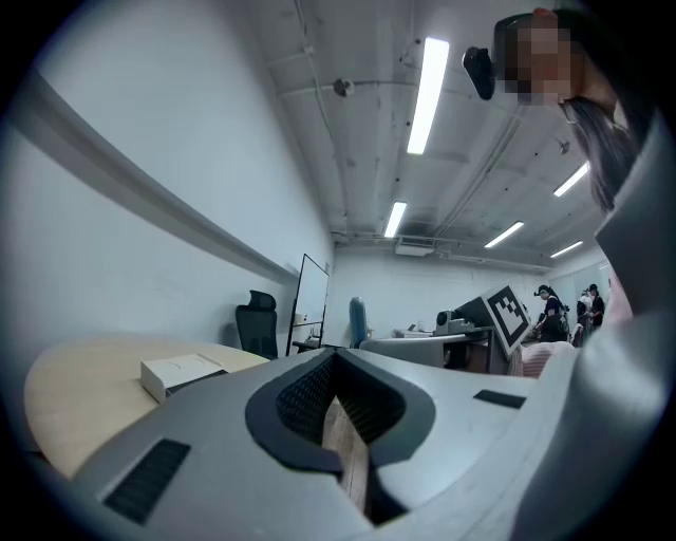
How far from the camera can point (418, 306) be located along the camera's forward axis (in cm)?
380.7

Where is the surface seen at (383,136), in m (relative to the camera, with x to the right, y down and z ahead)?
(0.649, -1.745, 1.748)

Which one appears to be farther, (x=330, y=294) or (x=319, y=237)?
(x=330, y=294)

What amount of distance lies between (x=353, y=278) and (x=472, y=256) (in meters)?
3.492

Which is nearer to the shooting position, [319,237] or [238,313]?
[238,313]

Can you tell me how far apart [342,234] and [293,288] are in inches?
83.55

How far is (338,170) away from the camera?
2108mm

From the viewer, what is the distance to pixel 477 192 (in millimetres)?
2289

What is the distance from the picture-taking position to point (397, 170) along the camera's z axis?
90.04 inches

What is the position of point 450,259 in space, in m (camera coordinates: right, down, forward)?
(3.254, -0.203, 3.954)

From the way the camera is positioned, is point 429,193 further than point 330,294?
No

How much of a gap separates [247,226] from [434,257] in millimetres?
4618

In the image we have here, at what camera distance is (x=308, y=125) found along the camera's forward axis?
1575mm

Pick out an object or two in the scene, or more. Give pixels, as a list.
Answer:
- box [179,373]

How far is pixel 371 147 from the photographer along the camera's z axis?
6.341ft

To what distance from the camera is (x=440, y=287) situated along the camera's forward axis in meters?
3.868

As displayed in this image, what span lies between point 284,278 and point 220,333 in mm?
1132

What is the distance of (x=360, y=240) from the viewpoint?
4283 millimetres
